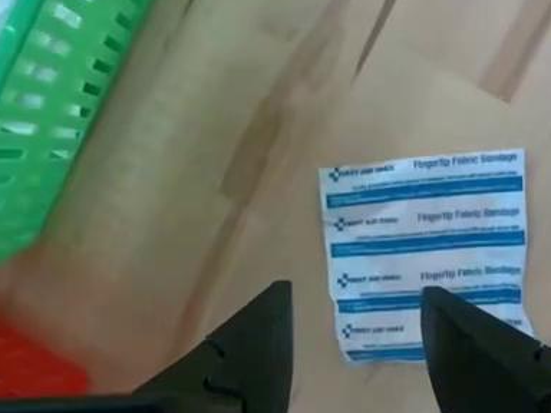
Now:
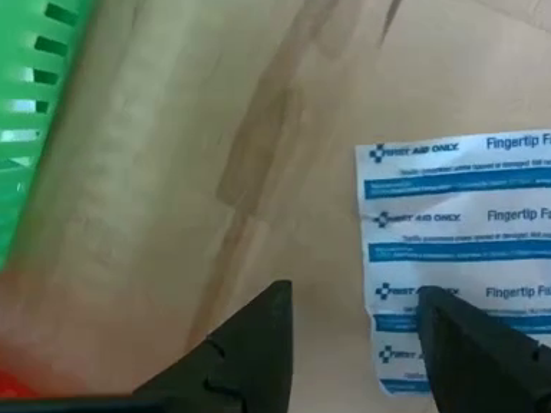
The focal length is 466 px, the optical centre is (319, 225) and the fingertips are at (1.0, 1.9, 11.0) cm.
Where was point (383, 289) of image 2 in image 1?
[343, 279]
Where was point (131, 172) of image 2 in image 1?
[150, 167]
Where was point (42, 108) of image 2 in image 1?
[85, 113]
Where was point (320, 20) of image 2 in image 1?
[308, 63]
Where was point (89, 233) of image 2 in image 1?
[112, 214]
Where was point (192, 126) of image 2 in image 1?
[204, 135]
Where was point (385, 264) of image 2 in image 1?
[344, 259]
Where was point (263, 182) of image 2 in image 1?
[256, 184]
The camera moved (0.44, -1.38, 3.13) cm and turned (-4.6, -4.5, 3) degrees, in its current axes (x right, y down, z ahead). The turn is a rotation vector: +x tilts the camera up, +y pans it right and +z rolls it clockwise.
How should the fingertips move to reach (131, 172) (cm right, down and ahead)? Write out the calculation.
In image 1: (150, 167)
Lens distortion: small
With the camera's turn undone = (150, 167) rotated by (4.6, 4.5, -3) degrees = (185, 138)
Shift in x = 185 - 131 = 54 px
Pixels from centre = 185 - 319 = -134 px
Depth = (focal length * move right - pixels from centre * move ahead) / shift = (466 * 0.44 - (-134) * 3.13) / 54 = (205.04 - (-419.42)) / 54 = 624.46 / 54 = 11.6 cm
Right of the camera = (x - centre x) * depth / focal length = (131 - 319) * 11.6 / 466 = -4.7 cm
Down from the camera = (y - centre y) * depth / focal length = (172 - 225) * 11.6 / 466 = -1.3 cm
From the fingertips = (right, down, depth) - fingertips = (-4.7, -1.3, 11.6) - (1.0, 1.9, 11.0) = (-5.7, -3.2, 0.6) cm
Between the fingers? no
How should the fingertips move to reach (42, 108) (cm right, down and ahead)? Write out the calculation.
In image 1: (85, 113)
Lens distortion: small
With the camera's turn undone = (85, 113) rotated by (4.6, 4.5, -3) degrees = (118, 89)
Shift in x = 118 - 42 = 76 px
Pixels from centre = 118 - 319 = -201 px
Depth = (focal length * move right - pixels from centre * move ahead) / shift = (466 * 0.44 - (-201) * 3.13) / 76 = (205.04 - (-629.13)) / 76 = 834.17 / 76 = 11.0 cm
Right of the camera = (x - centre x) * depth / focal length = (42 - 319) * 11.0 / 466 = -6.5 cm
Down from the camera = (y - centre y) * depth / focal length = (108 - 225) * 11.0 / 466 = -2.8 cm
From the fingertips = (right, down, depth) - fingertips = (-6.5, -2.8, 11.0) - (1.0, 1.9, 11.0) = (-7.5, -4.7, 0.0) cm
Between the fingers? no
